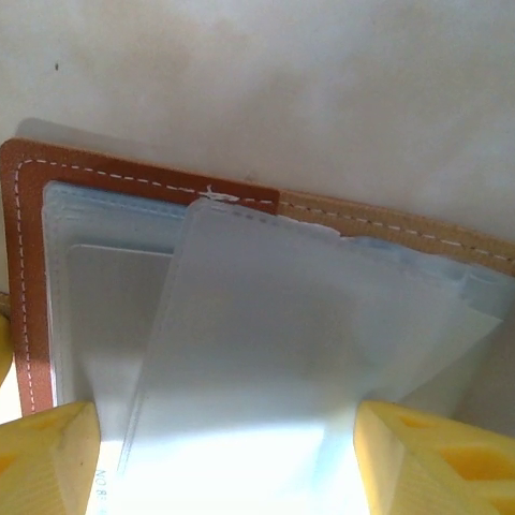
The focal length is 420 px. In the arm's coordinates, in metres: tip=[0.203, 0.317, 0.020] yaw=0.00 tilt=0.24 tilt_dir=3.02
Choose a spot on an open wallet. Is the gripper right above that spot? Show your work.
Open wallet: pixel (128, 180)
Spot straight below the gripper: (228, 419)
Error right in the picture ≈ -0.021 m
Error up in the picture ≈ 0.051 m
Picture right, in the arm's axes = (cos(yaw), sin(yaw)) = (cos(0.00), sin(0.00)) = (1.000, 0.000)
Picture up, in the arm's axes = (-sin(yaw), cos(yaw)) = (0.000, 1.000)
Move = error right * picture right + error up * picture up = -0.021 * (1.000, 0.000) + 0.051 * (0.000, 1.000) = (-0.021, 0.051) m
Goal = tip + move = (0.203, 0.317) + (-0.021, 0.051) = (0.182, 0.368) m
Distance to move = sqrt((-0.021)^2 + 0.051^2) = 0.055 m
Lined up (within 0.02 m)? 0.055 >= 0.02, so no
